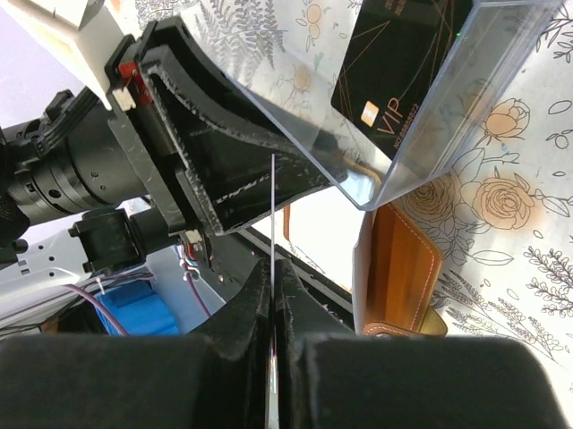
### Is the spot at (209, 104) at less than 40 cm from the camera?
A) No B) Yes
B

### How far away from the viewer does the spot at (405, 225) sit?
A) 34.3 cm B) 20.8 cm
B

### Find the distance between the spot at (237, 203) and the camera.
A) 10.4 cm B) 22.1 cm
B

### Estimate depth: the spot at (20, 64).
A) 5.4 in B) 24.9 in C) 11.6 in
B

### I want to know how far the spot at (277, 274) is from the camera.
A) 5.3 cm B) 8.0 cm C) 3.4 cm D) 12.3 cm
D

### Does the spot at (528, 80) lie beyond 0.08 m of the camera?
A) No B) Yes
B

